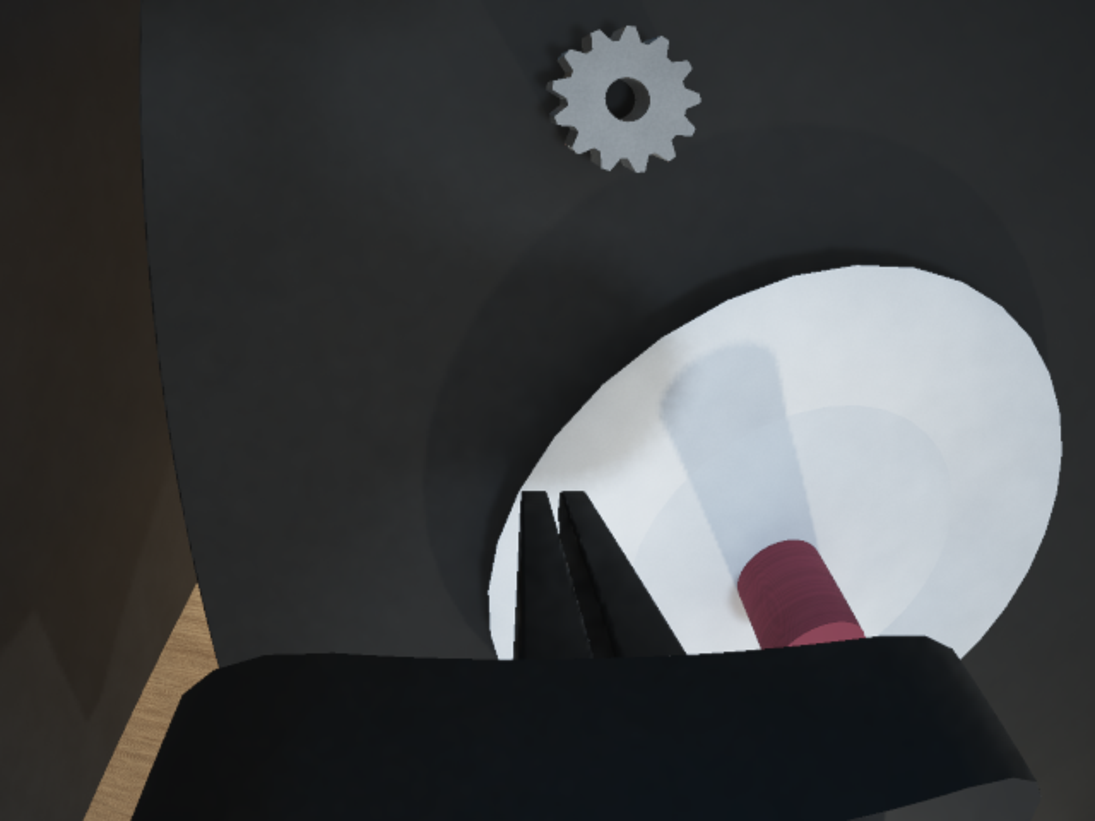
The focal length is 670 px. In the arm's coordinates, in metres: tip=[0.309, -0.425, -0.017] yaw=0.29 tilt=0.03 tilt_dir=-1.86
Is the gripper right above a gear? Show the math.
Gear: at (649, 106)
Going straight down, the gripper lands at: (533, 373)
Gap right in the picture: about 0.026 m
Gap up in the picture: about 0.088 m
Picture right, in the arm's axes = (cos(yaw), sin(yaw)) = (cos(0.29), sin(0.29)) = (0.958, 0.286)
Picture up, in the arm's axes = (-sin(yaw), cos(yaw)) = (-0.286, 0.958)
Move = gap right * picture right + gap up * picture up = 0.026 * (0.958, 0.286) + 0.088 * (-0.286, 0.958) = (0.000, 0.092) m
Target = tip + move = (0.309, -0.425) + (0.000, 0.092) = (0.309, -0.333) m
Distance to move = sqrt(0.000^2 + 0.092^2) = 0.092 m
Lined up (within 0.02 m)? 0.092 >= 0.02, so no
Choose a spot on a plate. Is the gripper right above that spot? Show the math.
Plate: at (820, 454)
Going straight down, the gripper lands at: (533, 373)
Gap right in the picture: about 0.111 m
Gap up in the picture: about -0.027 m
Picture right, in the arm's axes = (cos(yaw), sin(yaw)) = (cos(0.29), sin(0.29)) = (0.958, 0.286)
Picture up, in the arm's axes = (-sin(yaw), cos(yaw)) = (-0.286, 0.958)
Move = gap right * picture right + gap up * picture up = 0.111 * (0.958, 0.286) + (-0.027) * (-0.286, 0.958) = (0.114, 0.006) m
Target = tip + move = (0.309, -0.425) + (0.114, 0.006) = (0.423, -0.419) m
Distance to move = sqrt(0.114^2 + 0.006^2) = 0.114 m
Lined up (within 0.02 m)? 0.114 >= 0.02, so no
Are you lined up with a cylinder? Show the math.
Cylinder: at (794, 597)
Going straight down, the gripper lands at: (533, 373)
Gap right in the picture: about 0.100 m
Gap up in the picture: about -0.070 m
Picture right, in the arm's axes = (cos(yaw), sin(yaw)) = (cos(0.29), sin(0.29)) = (0.958, 0.286)
Picture up, in the arm's axes = (-sin(yaw), cos(yaw)) = (-0.286, 0.958)
Move = gap right * picture right + gap up * picture up = 0.100 * (0.958, 0.286) + (-0.070) * (-0.286, 0.958) = (0.116, -0.038) m
Target = tip + move = (0.309, -0.425) + (0.116, -0.038) = (0.425, -0.463) m
Distance to move = sqrt(0.116^2 + (-0.038)^2) = 0.122 m
Lined up (within 0.02 m)? 0.122 >= 0.02, so no
